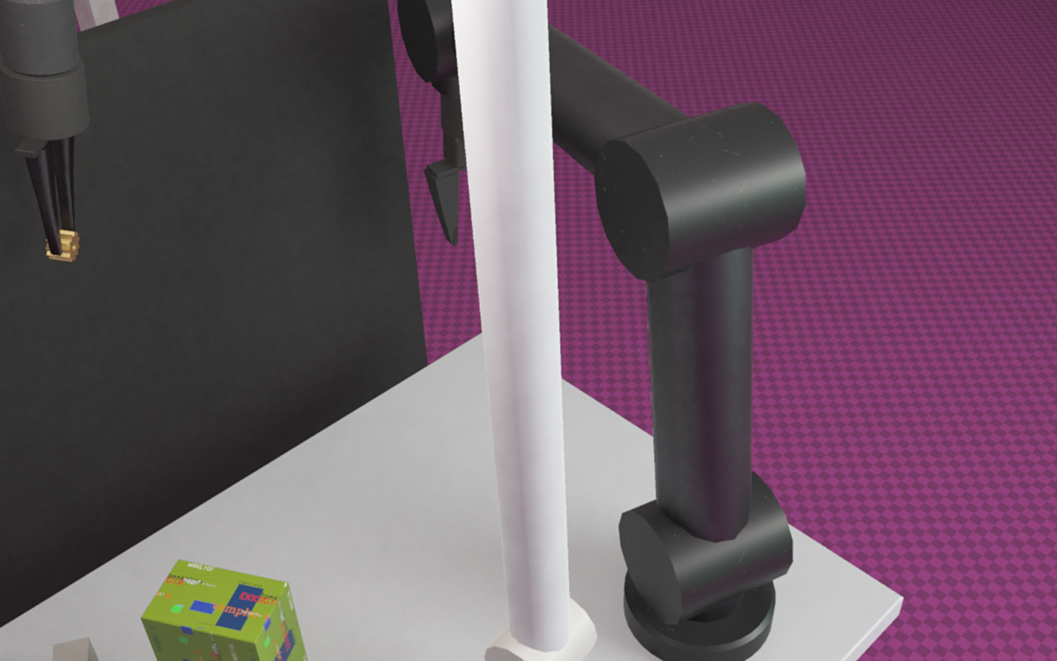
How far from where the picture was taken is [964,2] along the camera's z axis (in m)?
4.132

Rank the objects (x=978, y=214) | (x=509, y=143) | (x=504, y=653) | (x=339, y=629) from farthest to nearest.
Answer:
(x=978, y=214) > (x=339, y=629) > (x=504, y=653) > (x=509, y=143)

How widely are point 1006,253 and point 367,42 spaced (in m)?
2.165

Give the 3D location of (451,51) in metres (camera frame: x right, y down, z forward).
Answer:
(-0.076, -0.273, 1.110)

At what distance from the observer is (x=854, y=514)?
7.316 feet

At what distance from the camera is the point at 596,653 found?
3.380 feet

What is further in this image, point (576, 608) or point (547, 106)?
point (576, 608)

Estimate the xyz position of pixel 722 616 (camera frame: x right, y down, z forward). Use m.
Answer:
(0.174, 0.256, 1.012)

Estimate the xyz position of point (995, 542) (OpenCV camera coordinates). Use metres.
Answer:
(0.893, 0.405, 2.165)

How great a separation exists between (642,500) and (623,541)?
0.156 metres

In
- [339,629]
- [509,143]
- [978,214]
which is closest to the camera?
[509,143]

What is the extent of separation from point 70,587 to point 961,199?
265.4 cm

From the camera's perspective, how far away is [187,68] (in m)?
1.116

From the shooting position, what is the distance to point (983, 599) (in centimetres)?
206.2

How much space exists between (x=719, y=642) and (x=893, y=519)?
4.403 feet

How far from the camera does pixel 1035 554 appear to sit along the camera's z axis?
2140mm

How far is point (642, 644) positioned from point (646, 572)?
8.1 cm

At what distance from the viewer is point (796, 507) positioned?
224.7cm

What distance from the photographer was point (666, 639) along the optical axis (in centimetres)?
100.0

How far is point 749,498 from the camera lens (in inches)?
37.84

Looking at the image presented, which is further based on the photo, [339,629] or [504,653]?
[339,629]

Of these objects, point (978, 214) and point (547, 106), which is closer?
point (547, 106)

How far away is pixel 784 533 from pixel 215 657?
1.578ft
